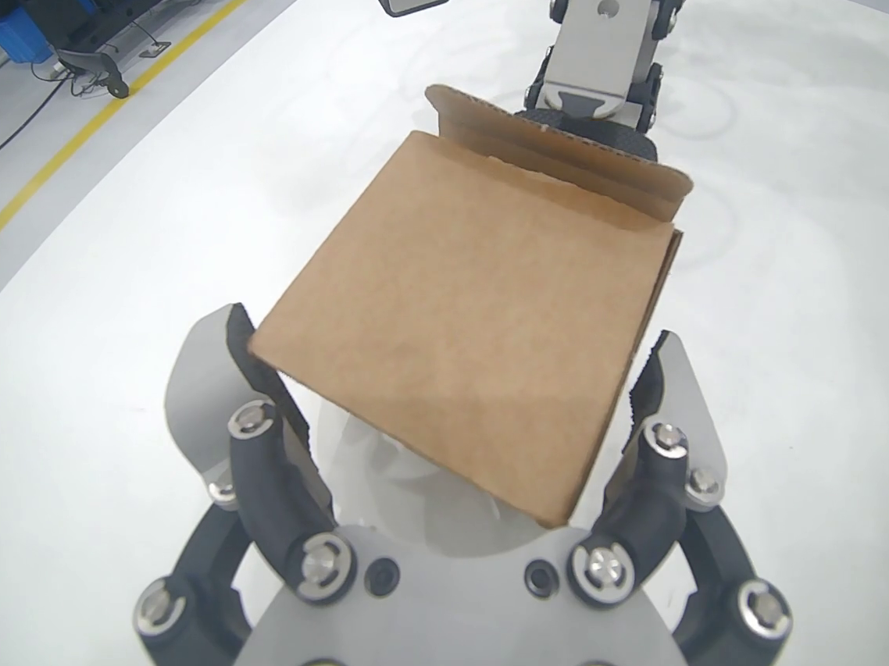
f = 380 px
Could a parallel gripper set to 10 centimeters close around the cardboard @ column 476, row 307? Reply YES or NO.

YES

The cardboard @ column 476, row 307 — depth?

9.3 centimeters

